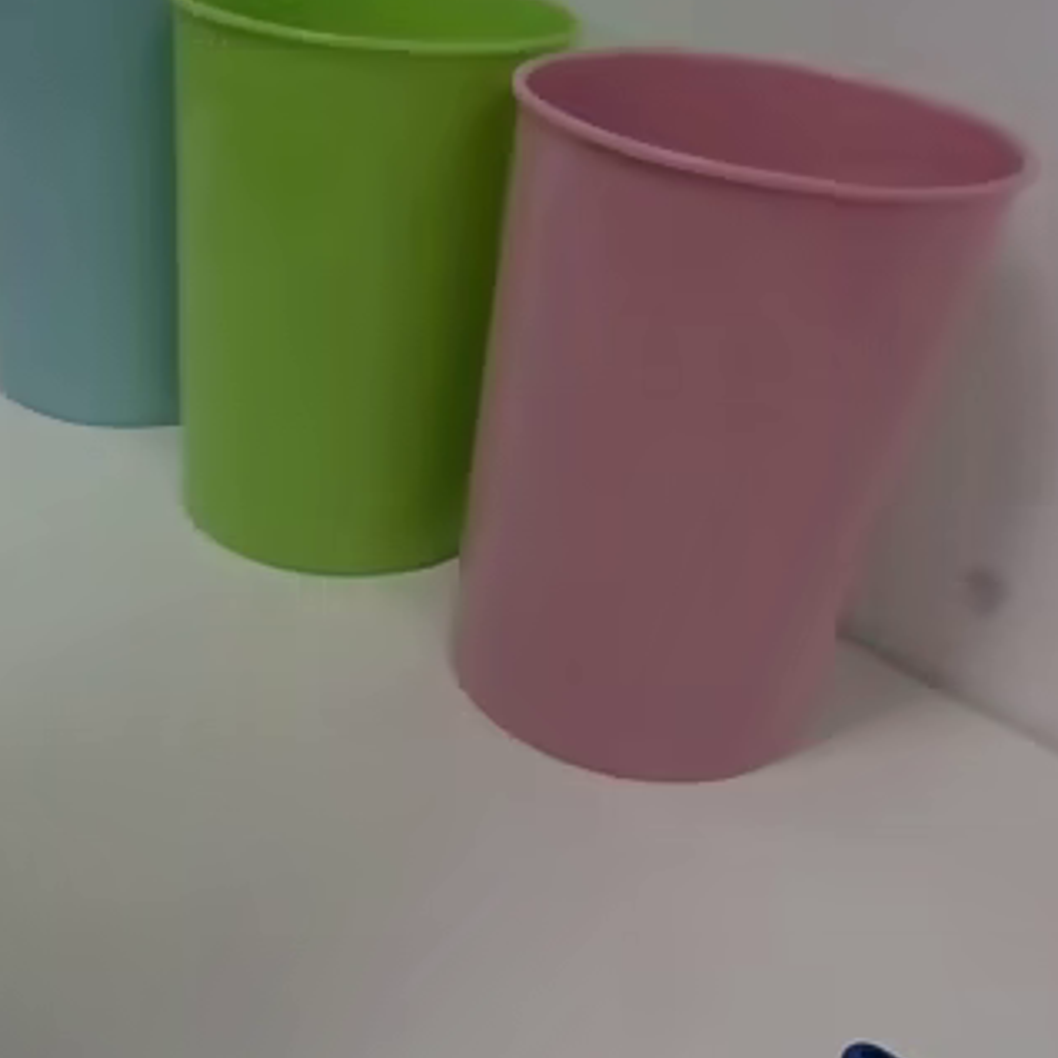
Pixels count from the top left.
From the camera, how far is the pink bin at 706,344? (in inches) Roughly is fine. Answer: 15 in
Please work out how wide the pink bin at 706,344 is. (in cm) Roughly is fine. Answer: 14 cm
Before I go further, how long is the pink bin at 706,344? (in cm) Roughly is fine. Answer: 26 cm
